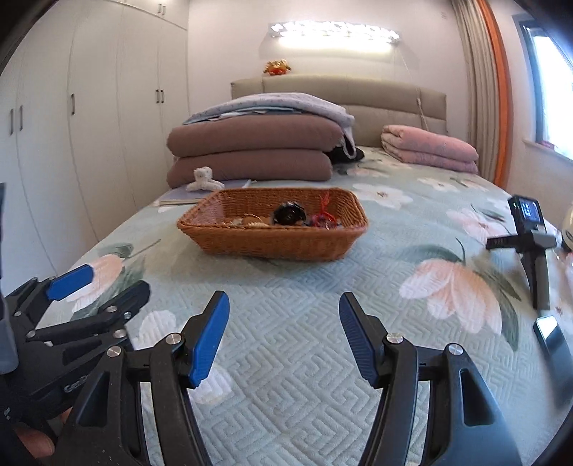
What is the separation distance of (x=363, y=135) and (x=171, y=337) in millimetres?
1808

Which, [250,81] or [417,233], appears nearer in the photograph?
[417,233]

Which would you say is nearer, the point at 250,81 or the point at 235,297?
the point at 235,297

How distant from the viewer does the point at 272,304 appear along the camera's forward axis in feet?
0.83

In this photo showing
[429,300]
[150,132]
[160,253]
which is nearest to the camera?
[429,300]

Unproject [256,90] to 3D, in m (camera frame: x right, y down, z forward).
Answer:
(-0.235, -1.201, 1.484)

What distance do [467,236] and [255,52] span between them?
2106 mm

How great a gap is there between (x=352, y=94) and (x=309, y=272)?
1.70 m

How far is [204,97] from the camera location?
5.564 feet

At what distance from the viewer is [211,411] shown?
0.456 feet

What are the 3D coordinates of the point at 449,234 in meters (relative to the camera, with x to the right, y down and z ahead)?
(0.349, -0.009, 0.374)

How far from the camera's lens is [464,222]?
422 millimetres

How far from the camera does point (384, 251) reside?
0.34 metres

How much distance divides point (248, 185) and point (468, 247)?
2.081ft

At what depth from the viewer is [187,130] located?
2.199 ft

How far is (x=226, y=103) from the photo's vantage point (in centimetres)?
76.0

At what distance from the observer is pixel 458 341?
173 millimetres

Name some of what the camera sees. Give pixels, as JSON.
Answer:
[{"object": "tripod", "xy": [529, 233]}, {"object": "dark phone", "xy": [553, 340]}]
